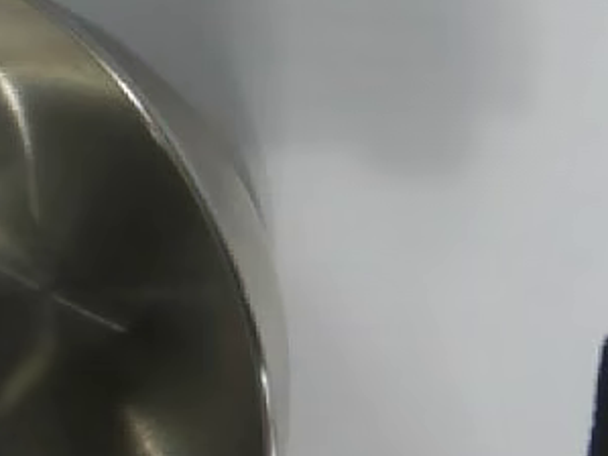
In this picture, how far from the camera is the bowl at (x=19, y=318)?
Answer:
I'd estimate 31.3 cm.
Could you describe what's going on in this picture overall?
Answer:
A round, shiny metal vessel, seen from above, fills much of the left side and is cut off by the edge of the photo. The rest is mostly a plain pale surface with soft grey shadows near the top. A small dark shape pokes in at the lower right edge.
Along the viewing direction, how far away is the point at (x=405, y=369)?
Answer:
29.5 cm, roughly.
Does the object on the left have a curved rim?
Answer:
Yes, its rim is curved.
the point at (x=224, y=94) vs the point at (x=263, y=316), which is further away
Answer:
That would be the point at (x=224, y=94).
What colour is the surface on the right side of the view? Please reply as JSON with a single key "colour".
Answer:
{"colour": "white"}
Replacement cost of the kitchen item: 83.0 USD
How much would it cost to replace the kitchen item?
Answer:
Replacing it would cost 83.0 USD.
